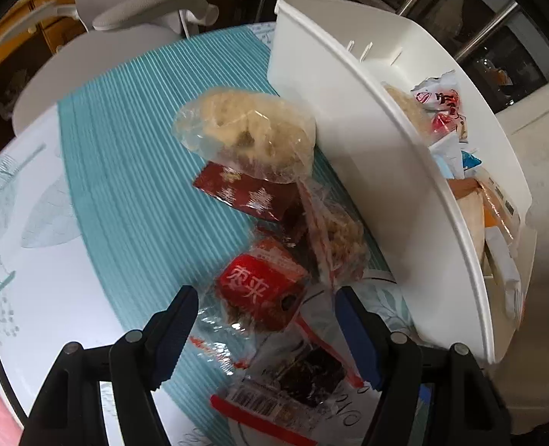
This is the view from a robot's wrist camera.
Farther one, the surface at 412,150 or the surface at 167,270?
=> The surface at 167,270.
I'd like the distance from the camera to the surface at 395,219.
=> 145 millimeters.
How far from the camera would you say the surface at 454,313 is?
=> 117 millimeters.
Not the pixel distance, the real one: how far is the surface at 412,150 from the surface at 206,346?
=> 167 millimeters.
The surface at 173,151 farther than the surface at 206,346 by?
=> 25 millimeters.
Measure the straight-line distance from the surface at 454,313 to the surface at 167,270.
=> 194 millimeters.
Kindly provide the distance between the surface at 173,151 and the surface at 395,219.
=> 163 millimeters.
